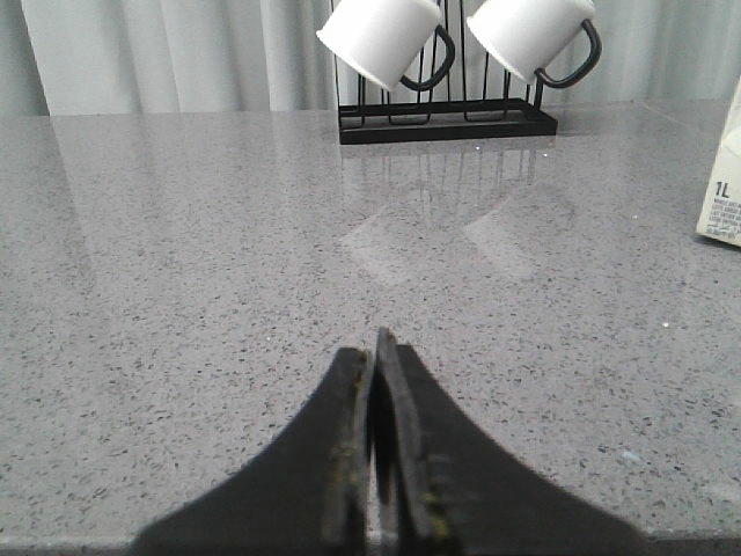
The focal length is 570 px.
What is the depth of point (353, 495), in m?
0.068
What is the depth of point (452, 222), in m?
0.392
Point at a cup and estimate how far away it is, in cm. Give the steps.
Position in the image: (523, 34)
Endpoints: (482, 44), (600, 44)
Apparent size = 600 - 482 = 118 px
Actual size ≈ 10.7 cm
Distance = focal length × actual size / apparent size = 570 × 10.7 / 118 = 51.7 cm
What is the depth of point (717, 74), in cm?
73.6
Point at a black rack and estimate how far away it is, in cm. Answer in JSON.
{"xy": [523, 110], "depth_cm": 66.9}
